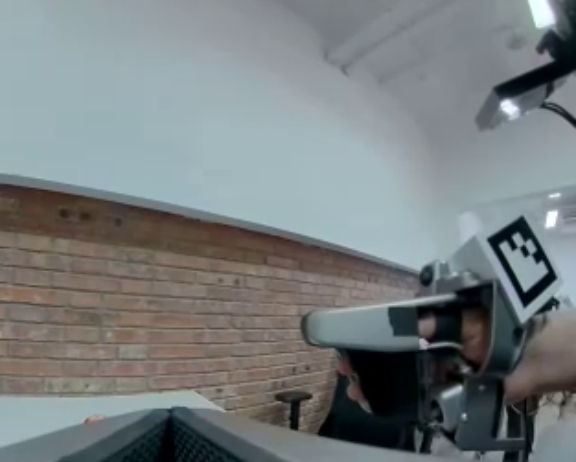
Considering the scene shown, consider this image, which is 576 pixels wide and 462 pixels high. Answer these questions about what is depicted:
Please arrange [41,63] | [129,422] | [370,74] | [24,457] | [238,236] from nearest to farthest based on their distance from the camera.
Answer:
[24,457] → [129,422] → [41,63] → [238,236] → [370,74]

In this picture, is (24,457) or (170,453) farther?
(170,453)

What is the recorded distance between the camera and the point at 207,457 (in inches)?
2.72

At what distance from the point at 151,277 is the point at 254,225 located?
468 millimetres

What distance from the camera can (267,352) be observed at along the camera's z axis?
121.7 centimetres

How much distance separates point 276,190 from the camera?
125.0 centimetres

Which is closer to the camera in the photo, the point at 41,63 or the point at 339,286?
the point at 41,63

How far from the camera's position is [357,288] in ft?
6.170

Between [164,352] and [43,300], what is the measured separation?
467 millimetres

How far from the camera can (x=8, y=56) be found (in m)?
0.529

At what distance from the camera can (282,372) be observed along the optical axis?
1267 mm

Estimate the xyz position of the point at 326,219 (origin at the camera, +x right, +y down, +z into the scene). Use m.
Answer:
(0.193, -0.056, 1.486)

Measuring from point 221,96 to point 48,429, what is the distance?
1.323 metres

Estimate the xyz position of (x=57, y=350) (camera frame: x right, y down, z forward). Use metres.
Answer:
(-0.673, 0.357, 0.586)

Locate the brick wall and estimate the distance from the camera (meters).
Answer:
(43, 277), 0.607 meters

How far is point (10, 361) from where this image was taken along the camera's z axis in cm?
46.7

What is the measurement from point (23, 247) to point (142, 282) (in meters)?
0.423

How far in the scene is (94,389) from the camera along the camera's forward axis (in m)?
0.640
